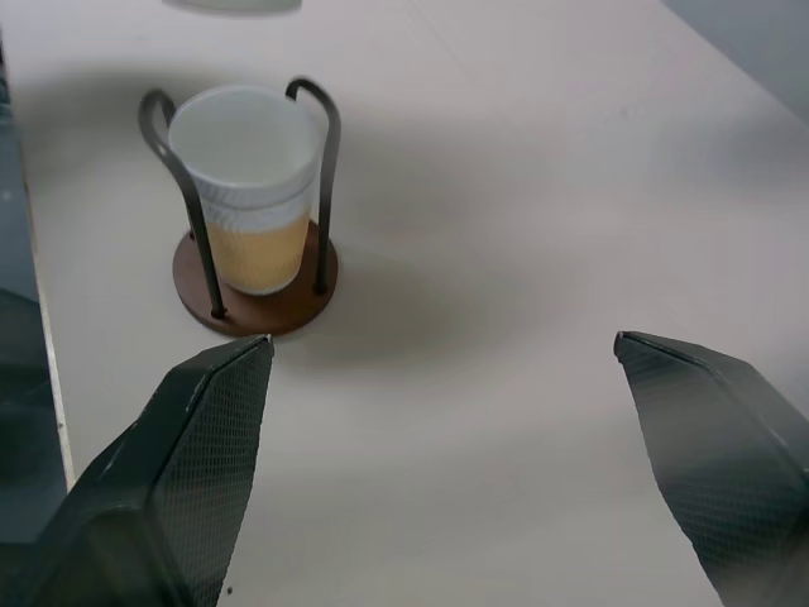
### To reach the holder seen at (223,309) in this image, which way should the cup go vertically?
down

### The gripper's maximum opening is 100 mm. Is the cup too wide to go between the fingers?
nope

